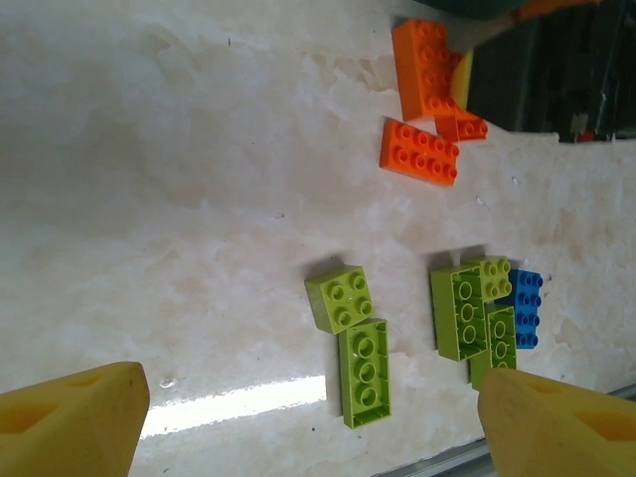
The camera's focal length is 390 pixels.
(1) Of the green legos located at (365, 373) and the point at (443, 397), which one is farther from the camera?
Solution: The point at (443, 397).
(2) i need the depth for the point at (162, 375)
Answer in cm.
Solution: ~20 cm.
(3) Estimate the distance from the camera to the point at (361, 174). Answer in cm.
Solution: ~26 cm.
(4) The point at (585, 176) is further than the point at (334, 378) by how much (cm)?
Solution: ~15 cm.
